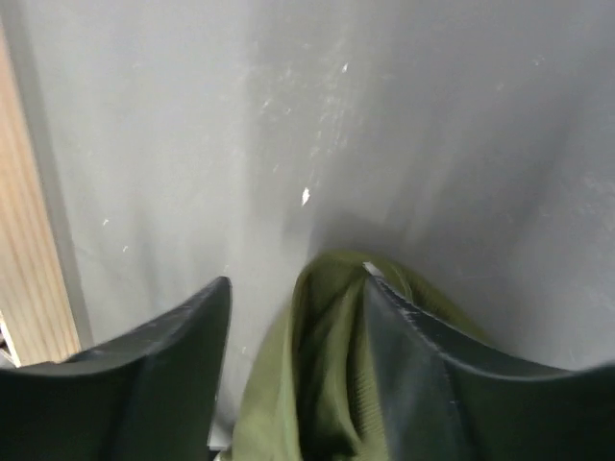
What's the 3D distance the spot at column 344, row 290 to the spot at column 6, row 106? Tell me briefly.
Estimated: 23.2 centimeters.
What's the 3D distance the spot at column 180, row 417 to the spot at column 492, row 173? Tell me briefly.
Estimated: 11.2 centimeters.
What's the 3D distance the spot at column 88, row 235 to the spot at column 307, row 15? Tell me briefly.
Estimated: 21.7 centimeters.
Can you tell how much farther the camera is from the spot at column 88, row 235 than from the spot at column 307, row 15? Tell me briefly.
Looks like 13.5 centimeters.
Can you see whether the spot at column 492, row 173 or the spot at column 83, row 364 is farther from the camera? Tell me briefly.
The spot at column 492, row 173 is deeper.
Which is nearer to us in this shot, the spot at column 6, row 106 or the spot at column 180, row 417? Tell me briefly.
The spot at column 180, row 417.
